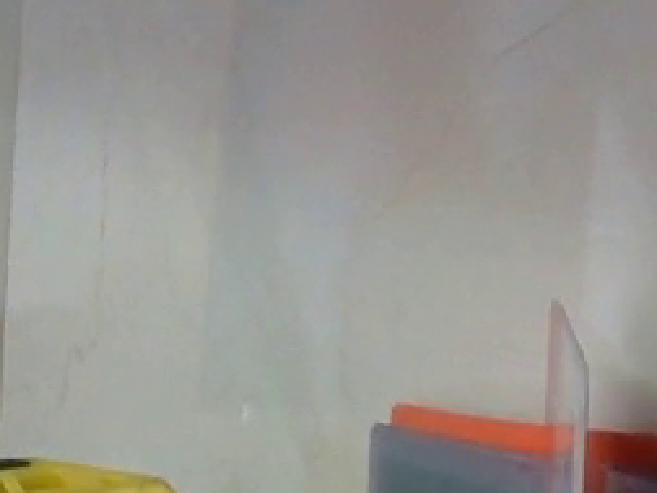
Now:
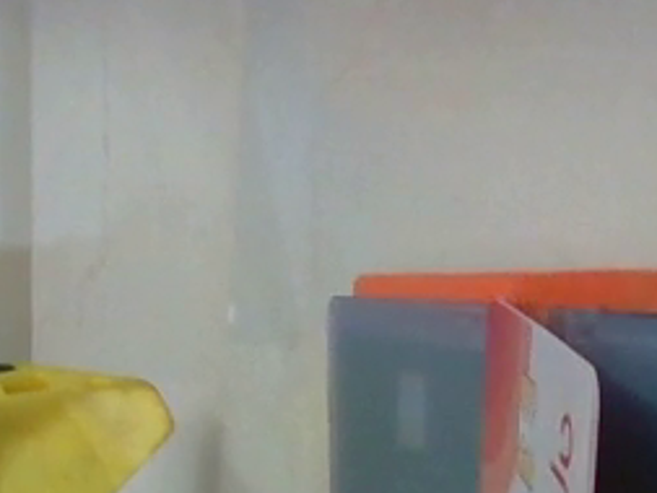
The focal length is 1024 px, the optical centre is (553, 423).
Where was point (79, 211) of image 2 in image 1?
[65, 289]
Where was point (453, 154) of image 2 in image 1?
[498, 303]
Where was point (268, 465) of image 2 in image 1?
out of view
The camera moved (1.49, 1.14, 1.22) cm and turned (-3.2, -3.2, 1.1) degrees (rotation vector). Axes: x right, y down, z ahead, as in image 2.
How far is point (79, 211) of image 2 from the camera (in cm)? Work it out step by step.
In image 1: (65, 289)
Lens distortion: small
Without the rotation = (65, 289) rotated by (3.2, 3.2, -1.1) degrees = (127, 243)
Disparity in x = 127 - 79 = 48 px
Pixels from centre = 127 - 553 = -426 px
Depth = (focal length × move right - pixels from centre × move ahead) / disparity = (1024 × 1.49 - (-426) × 1.22) / 48 = (1525.76 - (-519.72)) / 48 = 2045.48 / 48 = 42.6 cm
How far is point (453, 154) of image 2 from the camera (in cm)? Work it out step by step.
In image 1: (498, 303)
Lens distortion: small
Without the rotation = (498, 303) rotated by (3.2, 3.2, -1.1) degrees = (552, 245)
Disparity in x = 552 - 453 = 99 px
Pixels from centre = 552 - 553 = -1 px
Depth = (focal length × move right - pixels from centre × move ahead) / disparity = (1024 × 1.49 - (-1) × 1.22) / 99 = (1525.76 - (-1.22)) / 99 = 1526.98 / 99 = 15.4 cm
